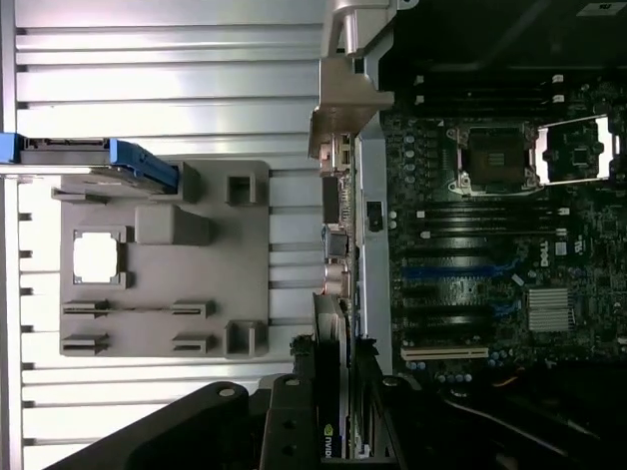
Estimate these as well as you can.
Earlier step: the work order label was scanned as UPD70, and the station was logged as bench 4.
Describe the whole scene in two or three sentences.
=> A black gripper at the bottom holds a graphics card upright over a workspace for computer assembly. On the left, a grey holder with several parts sits on a ribbed metal surface, with a drive in a blue caddy at its upper edge. On the right is an open computer case with a green motherboard inside.
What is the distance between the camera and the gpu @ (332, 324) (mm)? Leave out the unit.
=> 149
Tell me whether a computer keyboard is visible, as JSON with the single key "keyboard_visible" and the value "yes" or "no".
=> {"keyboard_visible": "no"}
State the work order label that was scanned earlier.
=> UPD70
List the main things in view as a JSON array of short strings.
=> ["motherboard", "graphics card", "black gripper", "grey parts holder", "drive in a blue caddy", "ribbed metal surface", "computer case"]
